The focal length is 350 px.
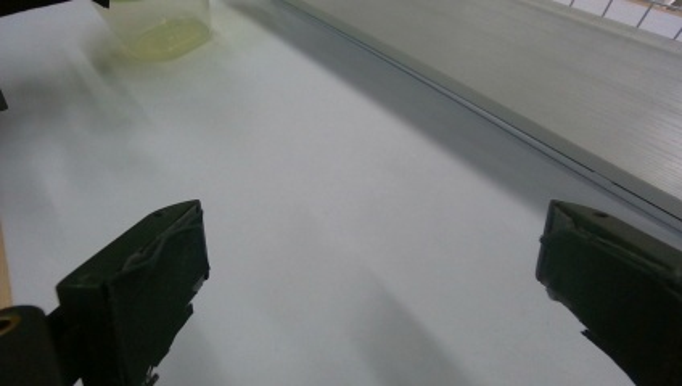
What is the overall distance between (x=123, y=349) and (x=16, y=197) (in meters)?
0.215

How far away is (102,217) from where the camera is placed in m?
0.195

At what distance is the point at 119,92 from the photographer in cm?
26.6

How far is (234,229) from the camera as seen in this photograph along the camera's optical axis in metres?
0.186

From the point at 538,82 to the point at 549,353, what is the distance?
166 millimetres

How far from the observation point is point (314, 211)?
0.625 ft

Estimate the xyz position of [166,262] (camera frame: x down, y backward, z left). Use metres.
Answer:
(0.014, -0.071, 0.036)

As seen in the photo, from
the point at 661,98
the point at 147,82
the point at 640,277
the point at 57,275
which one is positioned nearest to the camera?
the point at 640,277

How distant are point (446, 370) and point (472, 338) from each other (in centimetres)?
1.8

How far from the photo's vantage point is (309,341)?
0.489ft

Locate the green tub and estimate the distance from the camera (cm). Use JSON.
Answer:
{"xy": [164, 24], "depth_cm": 29.2}

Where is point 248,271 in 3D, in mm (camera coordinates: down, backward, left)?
(38, -171, 45)

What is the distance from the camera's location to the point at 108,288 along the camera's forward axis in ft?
0.188

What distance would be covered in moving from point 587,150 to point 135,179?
0.847 feet

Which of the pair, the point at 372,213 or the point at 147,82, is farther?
the point at 147,82

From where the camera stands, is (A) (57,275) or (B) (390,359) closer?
(B) (390,359)

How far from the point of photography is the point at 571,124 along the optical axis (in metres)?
0.199

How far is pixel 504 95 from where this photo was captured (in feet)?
0.714
